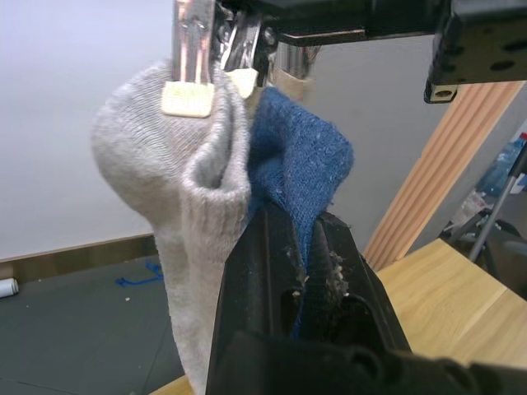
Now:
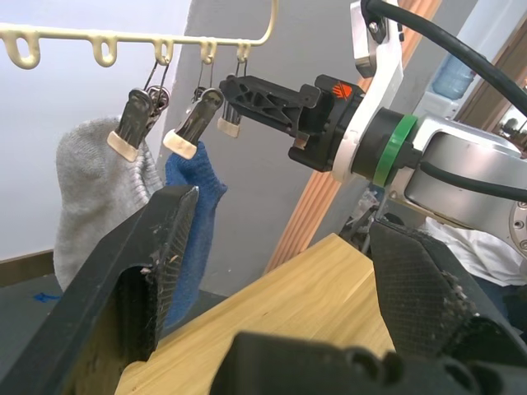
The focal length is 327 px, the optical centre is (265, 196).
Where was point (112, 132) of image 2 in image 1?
moved
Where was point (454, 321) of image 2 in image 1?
on the gripper
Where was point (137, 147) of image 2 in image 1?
moved
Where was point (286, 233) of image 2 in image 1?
[376, 235]
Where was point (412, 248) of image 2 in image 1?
on the gripper
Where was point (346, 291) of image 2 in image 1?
[462, 322]
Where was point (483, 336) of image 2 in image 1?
on the gripper
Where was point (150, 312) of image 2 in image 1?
on the gripper
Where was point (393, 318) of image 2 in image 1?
on the gripper
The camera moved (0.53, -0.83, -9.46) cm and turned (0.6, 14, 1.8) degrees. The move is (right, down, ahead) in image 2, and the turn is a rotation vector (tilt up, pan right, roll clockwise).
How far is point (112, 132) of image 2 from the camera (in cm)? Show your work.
Same point in image 1: it moved, so can't triangulate
Depth by eye: about 19.9 cm
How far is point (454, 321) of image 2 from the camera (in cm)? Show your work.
Same point in image 1: it moves with the camera, so can't triangulate
Depth by eye: about 6.5 cm
